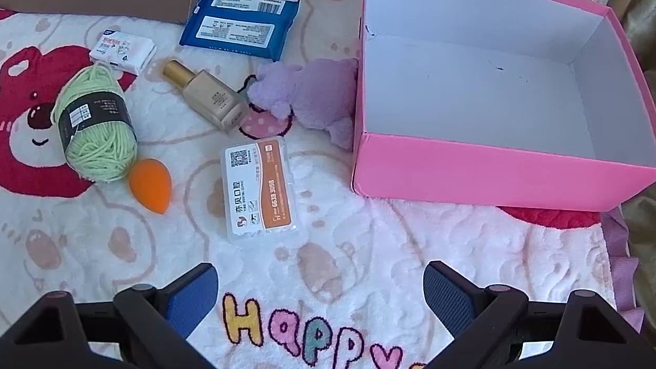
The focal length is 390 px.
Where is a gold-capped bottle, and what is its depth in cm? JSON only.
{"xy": [209, 93], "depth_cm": 36.2}
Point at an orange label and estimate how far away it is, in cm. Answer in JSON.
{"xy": [268, 193], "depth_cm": 31.3}
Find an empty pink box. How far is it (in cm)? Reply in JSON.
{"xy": [507, 169], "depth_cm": 27.1}
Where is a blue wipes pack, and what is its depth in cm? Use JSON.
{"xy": [240, 25], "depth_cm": 40.5}
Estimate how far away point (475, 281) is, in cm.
31.4
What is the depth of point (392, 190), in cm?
32.5
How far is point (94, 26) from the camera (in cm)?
42.8
